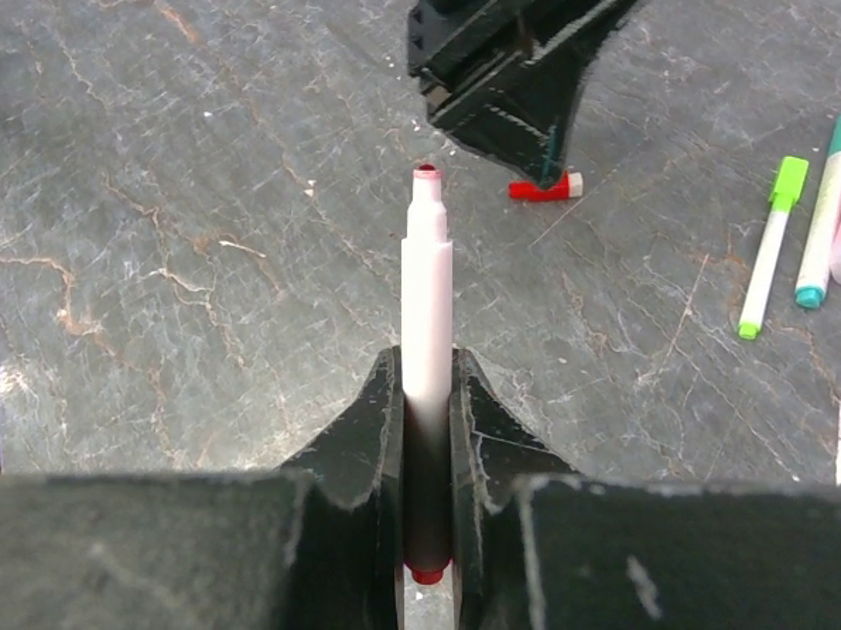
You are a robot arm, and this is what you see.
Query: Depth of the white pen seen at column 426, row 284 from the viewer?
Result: approx. 0.106 m
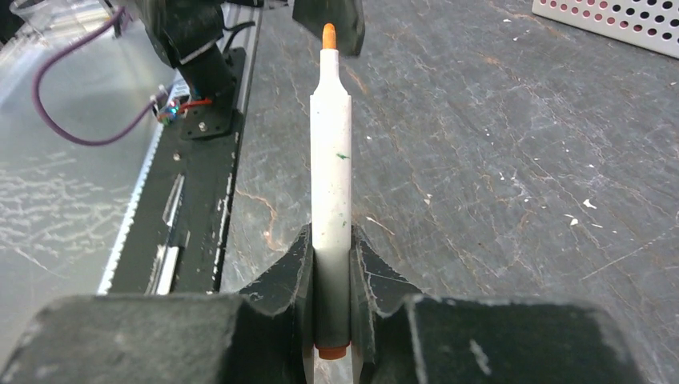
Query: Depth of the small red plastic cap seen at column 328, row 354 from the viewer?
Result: approx. 0.114 m
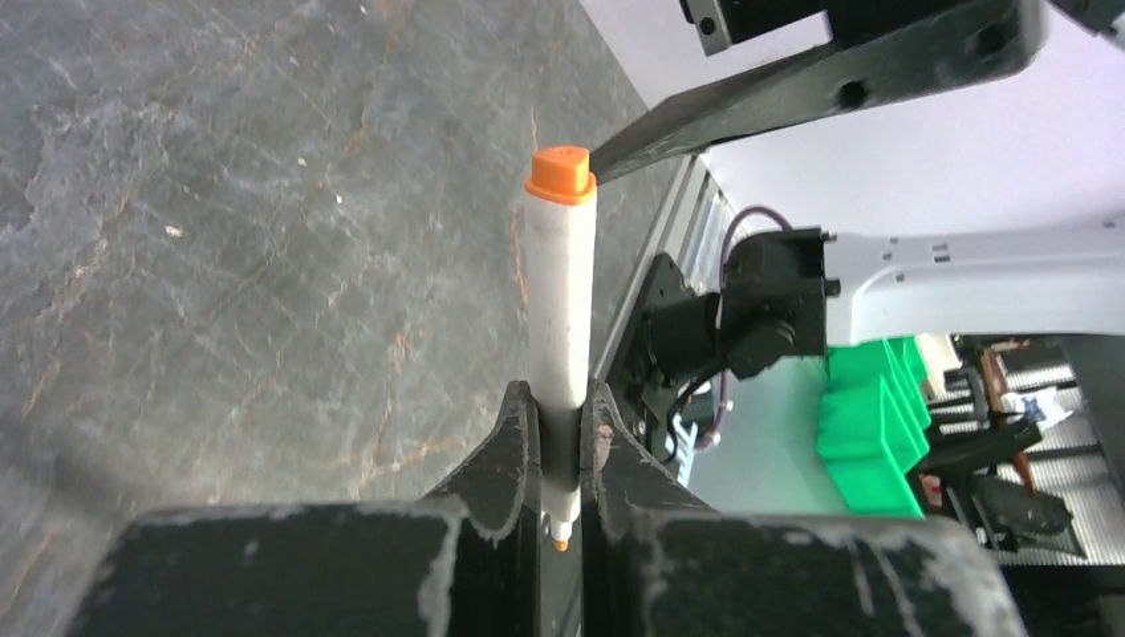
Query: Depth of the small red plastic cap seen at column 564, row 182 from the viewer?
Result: approx. 0.096 m
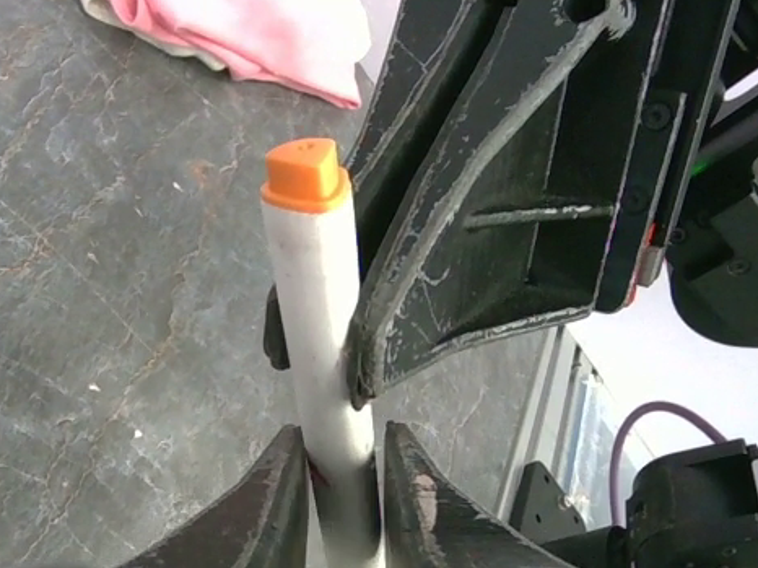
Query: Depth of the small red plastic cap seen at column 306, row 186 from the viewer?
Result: approx. 0.095 m
